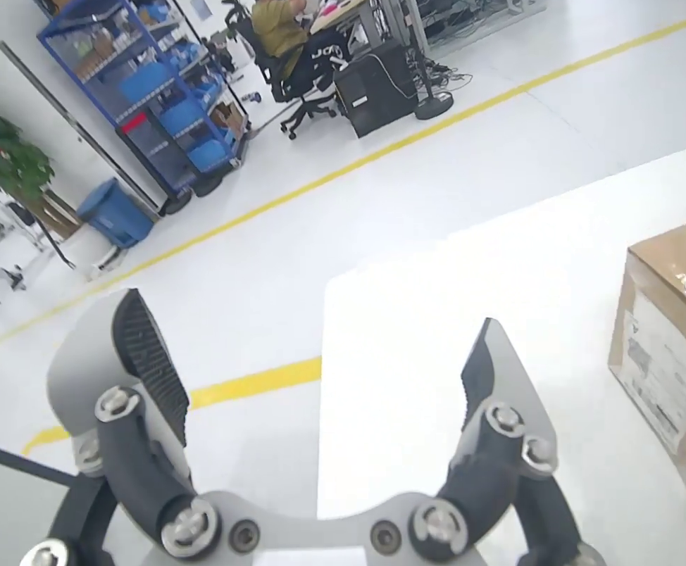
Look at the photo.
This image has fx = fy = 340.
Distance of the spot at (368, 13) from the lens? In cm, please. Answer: Estimated at 234 cm.
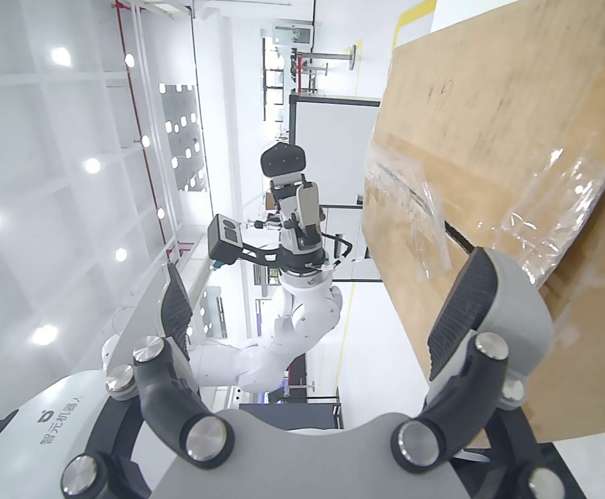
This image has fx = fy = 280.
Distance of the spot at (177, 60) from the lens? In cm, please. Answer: Estimated at 529 cm.
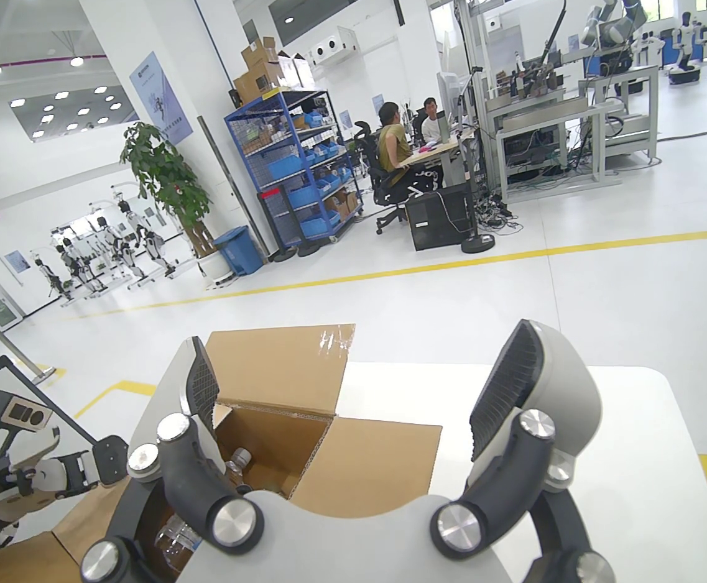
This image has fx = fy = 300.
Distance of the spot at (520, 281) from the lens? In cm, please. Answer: Estimated at 177 cm.
